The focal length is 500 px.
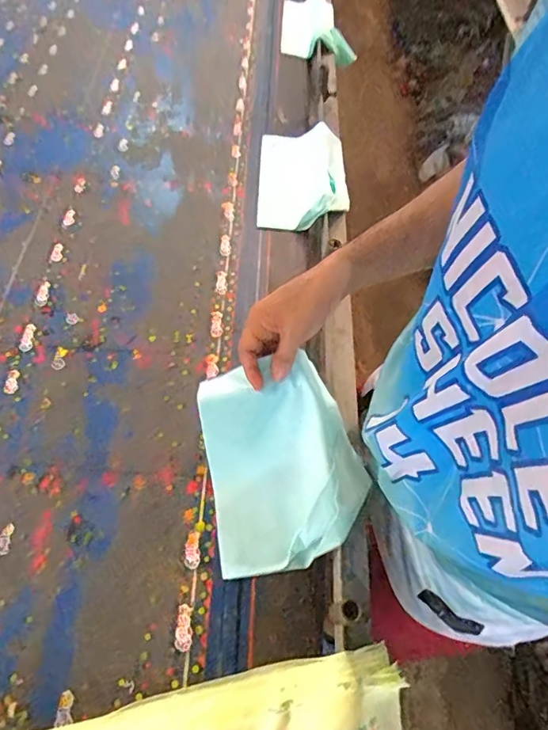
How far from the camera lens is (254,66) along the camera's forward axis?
3.526 ft

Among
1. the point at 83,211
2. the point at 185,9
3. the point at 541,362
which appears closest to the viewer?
the point at 541,362

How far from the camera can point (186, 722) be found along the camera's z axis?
44.9 centimetres

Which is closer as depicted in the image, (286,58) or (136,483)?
(136,483)

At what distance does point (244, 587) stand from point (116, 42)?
3.910 ft

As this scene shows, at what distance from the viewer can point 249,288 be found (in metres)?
0.746

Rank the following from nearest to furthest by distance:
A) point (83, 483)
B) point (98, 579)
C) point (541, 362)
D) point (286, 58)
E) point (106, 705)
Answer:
1. point (541, 362)
2. point (106, 705)
3. point (98, 579)
4. point (83, 483)
5. point (286, 58)

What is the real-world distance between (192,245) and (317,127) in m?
0.376

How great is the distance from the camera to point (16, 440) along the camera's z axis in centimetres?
60.3

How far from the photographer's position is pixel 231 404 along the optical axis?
561 millimetres

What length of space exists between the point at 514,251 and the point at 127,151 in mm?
824

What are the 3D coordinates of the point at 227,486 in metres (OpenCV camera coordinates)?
(-0.052, 0.135, 0.551)

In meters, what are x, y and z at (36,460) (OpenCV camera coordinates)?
(-0.282, 0.113, 0.588)

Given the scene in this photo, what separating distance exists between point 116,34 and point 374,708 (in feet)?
4.472

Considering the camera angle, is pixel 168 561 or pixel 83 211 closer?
pixel 168 561

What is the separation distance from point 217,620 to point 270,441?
0.192m

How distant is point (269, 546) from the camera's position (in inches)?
21.10

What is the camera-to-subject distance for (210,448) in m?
0.553

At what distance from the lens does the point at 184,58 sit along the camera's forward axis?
1088 mm

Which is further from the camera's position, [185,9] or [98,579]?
[185,9]

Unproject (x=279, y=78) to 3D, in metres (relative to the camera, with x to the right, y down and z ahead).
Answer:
(0.011, -0.625, 1.082)

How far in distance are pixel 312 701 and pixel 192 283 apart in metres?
0.539

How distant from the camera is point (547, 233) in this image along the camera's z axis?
24.4 centimetres
